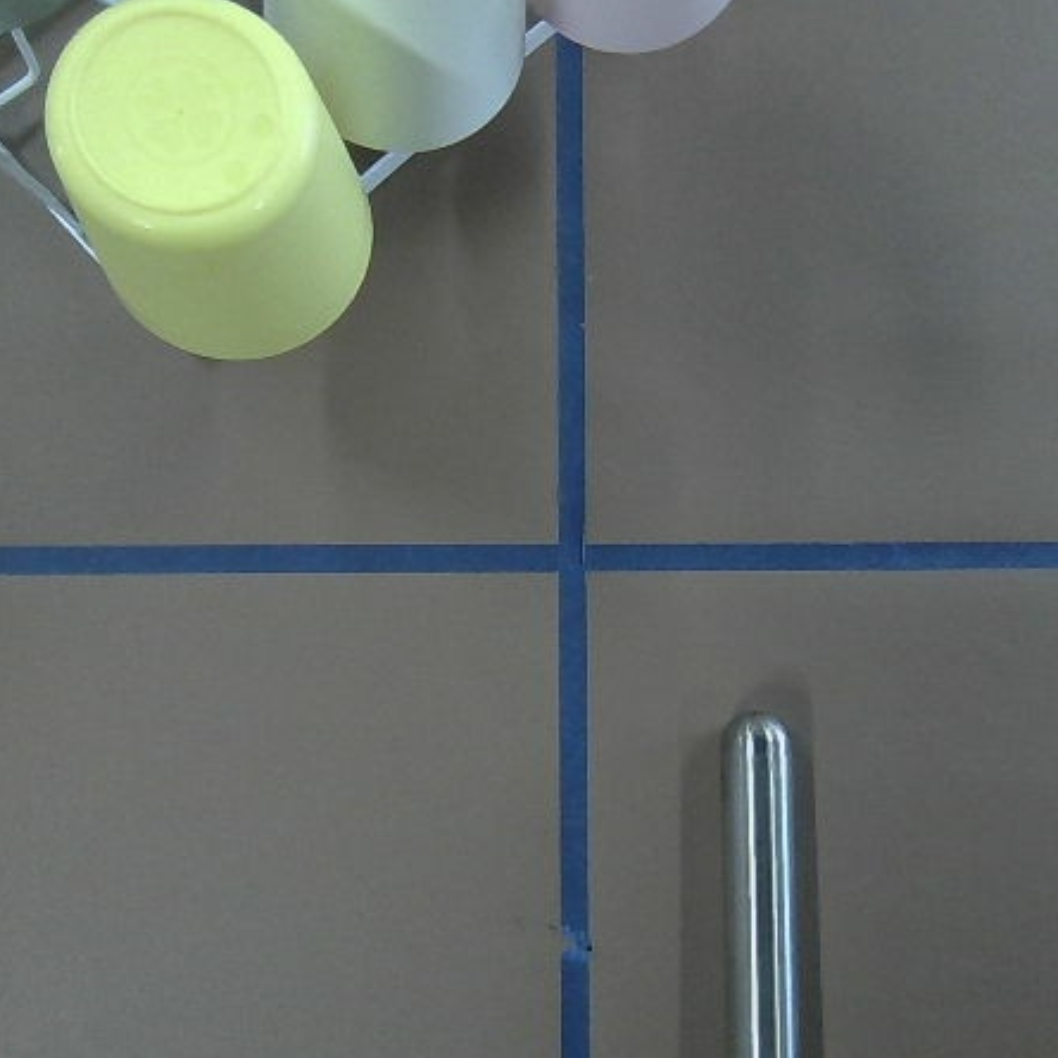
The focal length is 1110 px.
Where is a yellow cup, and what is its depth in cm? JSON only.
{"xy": [200, 158], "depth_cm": 23.6}
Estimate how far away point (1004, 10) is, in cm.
41.3
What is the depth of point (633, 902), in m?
0.39
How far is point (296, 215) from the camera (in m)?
0.25
